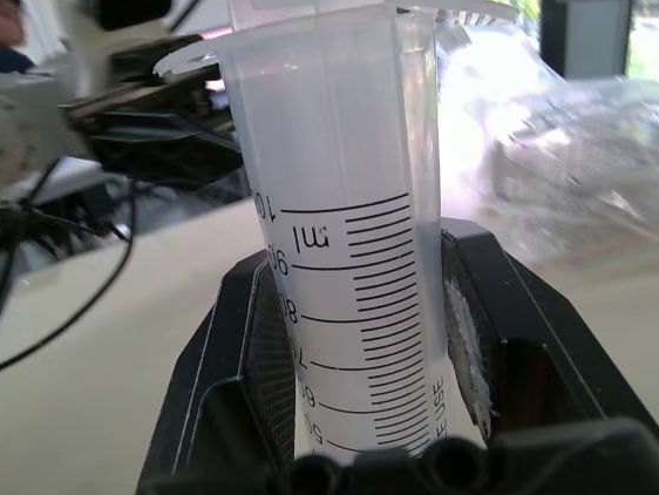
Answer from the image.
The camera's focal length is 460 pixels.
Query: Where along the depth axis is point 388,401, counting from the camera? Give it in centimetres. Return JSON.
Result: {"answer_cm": 8.9}
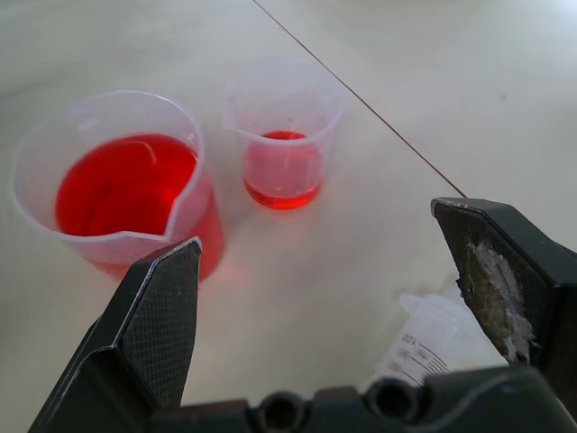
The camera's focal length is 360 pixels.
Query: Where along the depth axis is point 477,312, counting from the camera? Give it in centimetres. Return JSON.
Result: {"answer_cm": 8.2}
